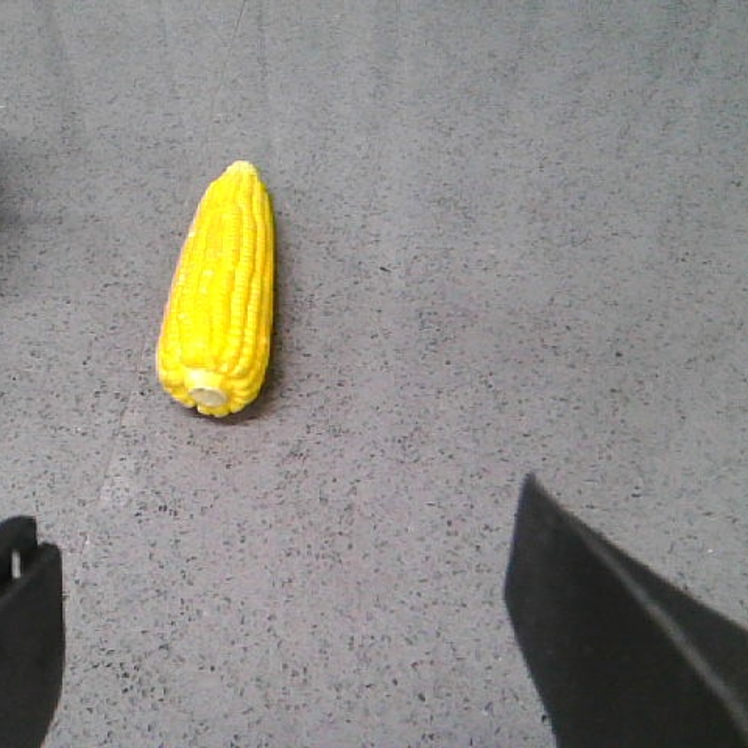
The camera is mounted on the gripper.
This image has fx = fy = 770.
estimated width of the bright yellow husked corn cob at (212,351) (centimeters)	5
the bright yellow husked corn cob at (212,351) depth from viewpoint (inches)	13
